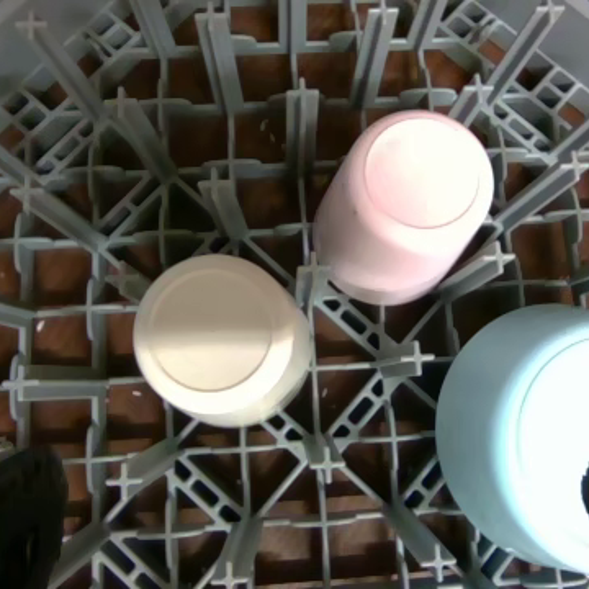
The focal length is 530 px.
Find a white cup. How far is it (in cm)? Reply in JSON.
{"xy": [221, 337], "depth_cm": 18.8}
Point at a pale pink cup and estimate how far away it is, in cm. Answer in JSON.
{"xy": [404, 206], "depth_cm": 20.1}
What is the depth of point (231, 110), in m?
0.302
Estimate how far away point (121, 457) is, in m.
0.268
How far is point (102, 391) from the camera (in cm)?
27.6
